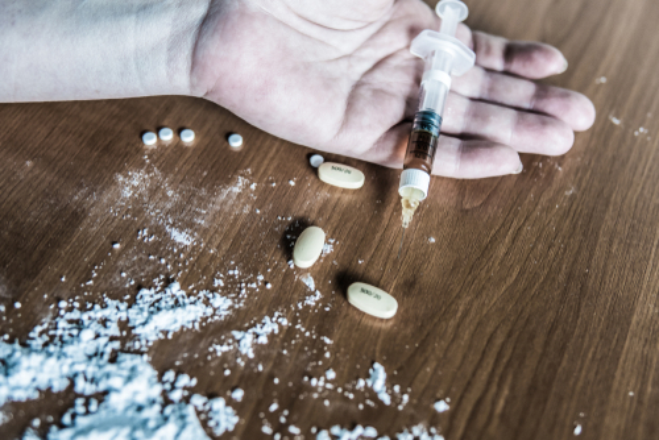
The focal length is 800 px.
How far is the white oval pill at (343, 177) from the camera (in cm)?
35.4
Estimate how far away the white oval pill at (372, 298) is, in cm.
32.3
